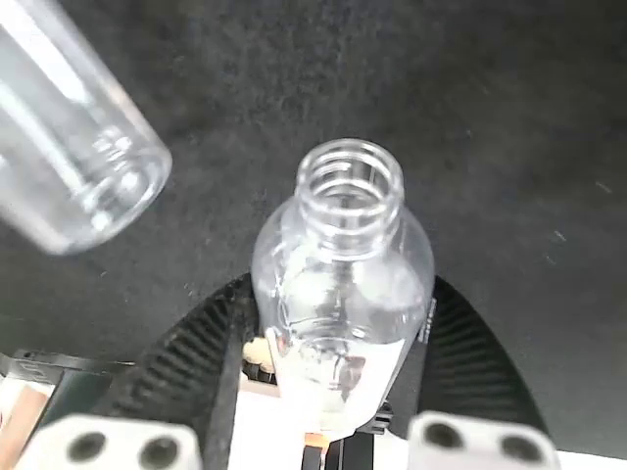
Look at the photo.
Query: ok so the spot at (478, 179) and the spot at (472, 259), which one is further away from the camera in this shot
Result: The more distant is the spot at (472, 259).
Query: How far into the scene is the spot at (453, 201), counting from the camera (inches)?
Result: Depth: 5.8 in.
Query: Find the distance between the spot at (472, 259) and the spot at (478, 179). I need it in inches.
Result: I'd say 1.6 in.
Query: Measure the spot at (252, 199) to the spot at (529, 365), straight line. I need it in inches.
Result: Estimated: 6.3 in.
Query: camera-to-spot at (529, 365) minus camera-to-spot at (252, 199) (inches)?
Result: Roughly 2.4 in.
Query: how far away is the spot at (194, 218) from the camera in this shot
I need it in inches.
Result: Its depth is about 6.7 in.
Query: If I drew a straight line from the spot at (448, 264) to the spot at (453, 201), how long would it be (inches)?
Result: Around 1.3 in.
